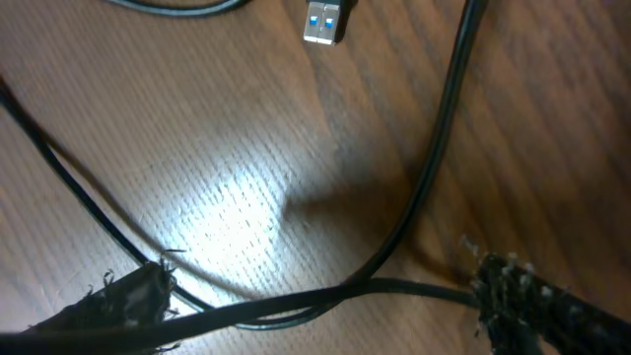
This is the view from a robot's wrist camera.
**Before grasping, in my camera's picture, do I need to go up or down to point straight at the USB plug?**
up

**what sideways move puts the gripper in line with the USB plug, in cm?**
right 0.4 cm

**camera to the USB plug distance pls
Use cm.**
12.1 cm

